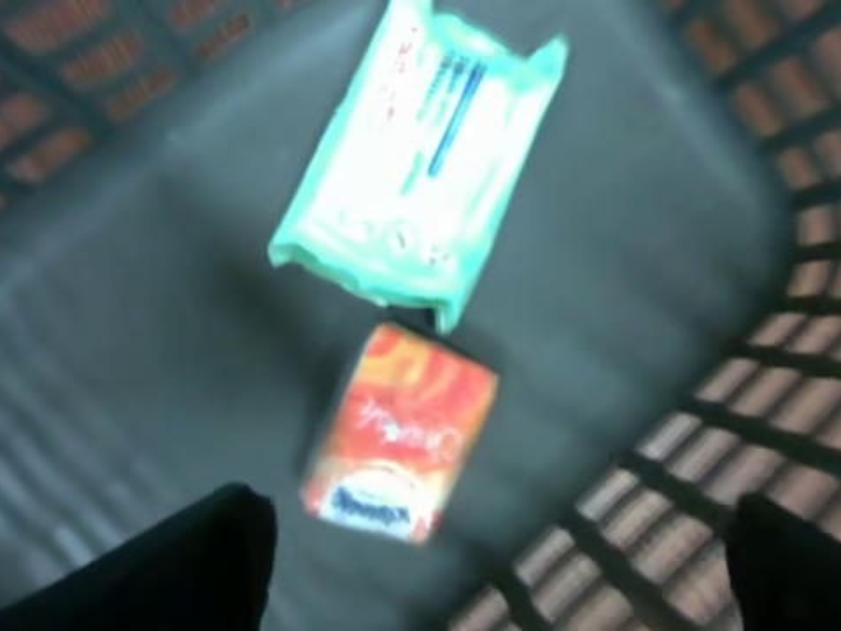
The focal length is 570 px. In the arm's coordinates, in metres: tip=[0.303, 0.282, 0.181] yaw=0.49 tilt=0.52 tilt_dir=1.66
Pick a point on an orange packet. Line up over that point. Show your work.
Orange packet: at (417, 400)
Where the gripper would land: (416, 402)
Gap right in the picture ≈ 0.000 m
Gap up in the picture ≈ 0.001 m
Picture right, in the arm's axes = (cos(yaw), sin(yaw)) = (cos(0.49), sin(0.49)) = (0.882, 0.471)
Picture up, in the arm's axes = (-sin(yaw), cos(yaw)) = (-0.471, 0.882)
Move = gap right × picture right + gap up × picture up = 0.000 × (0.882, 0.471) + 0.001 × (-0.471, 0.882) = (0.000, 0.001) m
Goal = tip + move = (0.303, 0.282) + (0.000, 0.001) = (0.303, 0.283) m
Distance to move = √(0.000² + 0.001²) = 0.001 m
Already lined up (within 0.02 m)? 0.001 < 0.02, so yes
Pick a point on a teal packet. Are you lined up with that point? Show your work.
Teal packet: at (395, 212)
Where the gripper would land: (416, 402)
Gap right in the picture ≈ -0.011 m
Gap up in the picture ≈ 0.079 m
Picture right, in the arm's axes = (cos(yaw), sin(yaw)) = (cos(0.49), sin(0.49)) = (0.882, 0.471)
Picture up, in the arm's axes = (-sin(yaw), cos(yaw)) = (-0.471, 0.882)
Move = gap right × picture right + gap up × picture up = -0.011 × (0.882, 0.471) + 0.079 × (-0.471, 0.882) = (-0.047, 0.064) m
Goal = tip + move = (0.303, 0.282) + (-0.047, 0.064) = (0.256, 0.346) m
Distance to move = √((-0.047)² + 0.064²) = 0.079 m
Lined up (within 0.02 m)? 0.079 ≥ 0.02, so no
